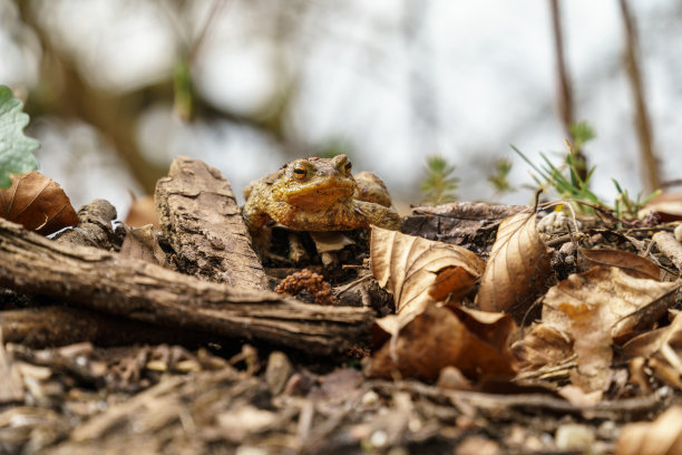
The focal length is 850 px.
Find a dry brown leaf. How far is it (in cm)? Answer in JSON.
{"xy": [446, 347], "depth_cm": 27.8}
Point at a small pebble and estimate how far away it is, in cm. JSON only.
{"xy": [278, 371], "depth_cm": 28.2}
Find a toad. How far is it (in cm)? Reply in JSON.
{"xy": [319, 197], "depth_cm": 38.7}
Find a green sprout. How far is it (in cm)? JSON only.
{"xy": [439, 181], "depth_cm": 49.1}
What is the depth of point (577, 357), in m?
0.292
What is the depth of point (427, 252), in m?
0.329
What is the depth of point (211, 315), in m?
0.290
